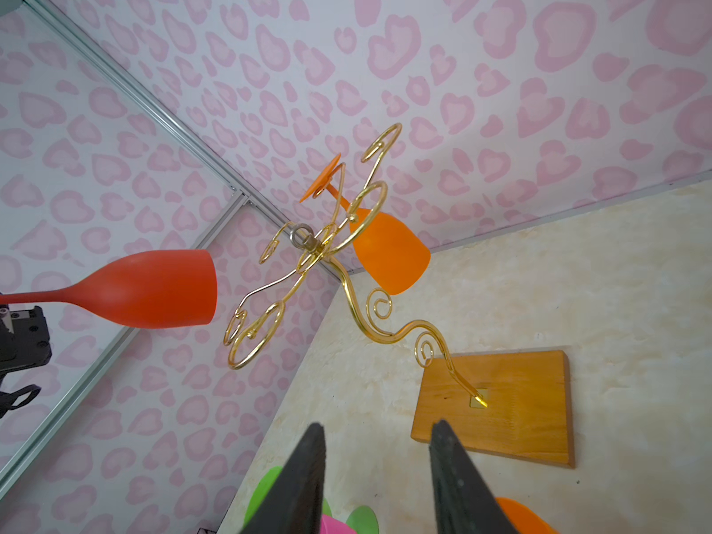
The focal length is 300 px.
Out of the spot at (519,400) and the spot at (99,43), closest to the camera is the spot at (519,400).
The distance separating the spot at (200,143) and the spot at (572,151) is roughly 88 centimetres.
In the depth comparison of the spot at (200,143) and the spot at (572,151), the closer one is the spot at (572,151).
